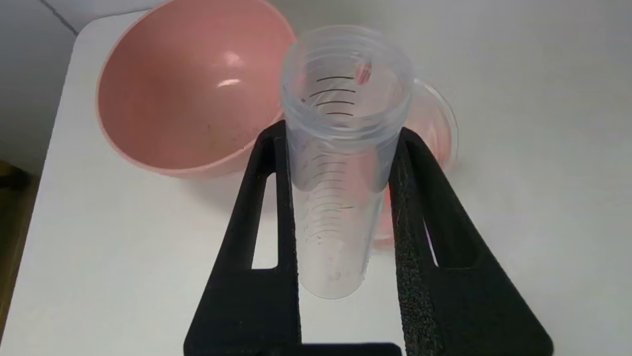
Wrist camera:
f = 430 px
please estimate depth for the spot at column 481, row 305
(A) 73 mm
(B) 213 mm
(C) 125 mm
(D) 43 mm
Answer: A
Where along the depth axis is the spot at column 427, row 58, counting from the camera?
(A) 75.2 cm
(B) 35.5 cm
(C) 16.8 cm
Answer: B
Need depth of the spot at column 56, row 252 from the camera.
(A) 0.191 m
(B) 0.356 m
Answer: B
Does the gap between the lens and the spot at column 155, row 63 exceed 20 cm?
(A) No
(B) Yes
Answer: B
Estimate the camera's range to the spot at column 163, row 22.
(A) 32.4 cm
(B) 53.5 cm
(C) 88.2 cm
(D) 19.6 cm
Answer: A
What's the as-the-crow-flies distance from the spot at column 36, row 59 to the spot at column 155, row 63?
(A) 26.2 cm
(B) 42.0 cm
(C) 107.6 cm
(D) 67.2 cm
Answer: A
